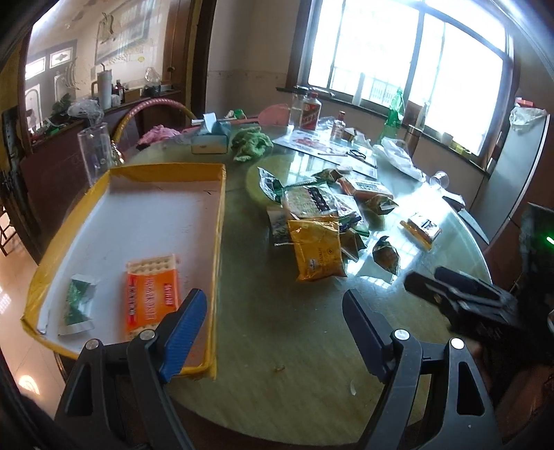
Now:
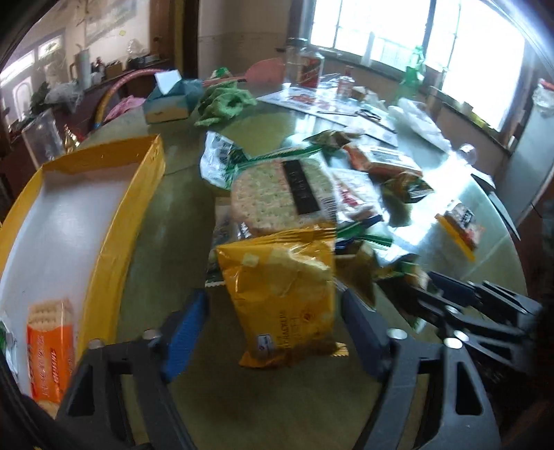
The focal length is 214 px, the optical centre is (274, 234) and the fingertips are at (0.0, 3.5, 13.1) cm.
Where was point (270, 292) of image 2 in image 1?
[314, 239]
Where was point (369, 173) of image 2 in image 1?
[354, 197]
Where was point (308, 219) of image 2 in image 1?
[325, 213]
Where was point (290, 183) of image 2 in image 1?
[313, 198]
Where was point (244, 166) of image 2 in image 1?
[286, 189]
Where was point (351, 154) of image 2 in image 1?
[343, 185]
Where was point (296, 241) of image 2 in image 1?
[322, 221]
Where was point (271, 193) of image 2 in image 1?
[305, 202]
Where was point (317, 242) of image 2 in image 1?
[331, 222]
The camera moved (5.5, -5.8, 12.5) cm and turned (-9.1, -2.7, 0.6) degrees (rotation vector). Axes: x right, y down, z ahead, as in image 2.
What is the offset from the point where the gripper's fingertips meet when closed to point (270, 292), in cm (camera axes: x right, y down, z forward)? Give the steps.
In image 1: (314, 239)
Lens distortion: small
Corrected for the turn = (314, 239) rotated by (9.1, 2.7, -0.6) degrees = (325, 204)
Parallax in y = 204 - 292 = -88 px
Pixels from centre = 204 - 234 = -30 px
Depth = (focal length * move down - pixels from centre * move ahead) / parallax = (214 * (-5.8) - (-30) * 12.5) / (-88) = (-1241.2 - (-375)) / (-88) = -866.2 / (-88) = 9.8 cm
Right of the camera = (x - centre x) * depth / focal length = (270 - 274) * 9.8 / 214 = -0.2 cm
Down from the camera = (y - centre y) * depth / focal length = (292 - 234) * 9.8 / 214 = 2.7 cm
From the fingertips = (right, down, depth) - fingertips = (-0.2, 2.7, 9.8) - (0.0, 3.5, 13.1) = (-0.2, -0.8, -3.3) cm
Between the fingers? maybe
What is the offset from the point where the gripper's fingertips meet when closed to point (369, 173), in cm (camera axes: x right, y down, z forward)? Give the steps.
In image 1: (354, 197)
Lens distortion: too large to triangulate
Depth: about 26.3 cm
Right of the camera: about 12.9 cm
Down from the camera: about -8.2 cm
From the fingertips = (right, down, depth) - fingertips = (12.9, -8.2, 26.3) - (0.0, 3.5, 13.1) = (12.9, -11.7, 13.2) cm
Between the fingers? no
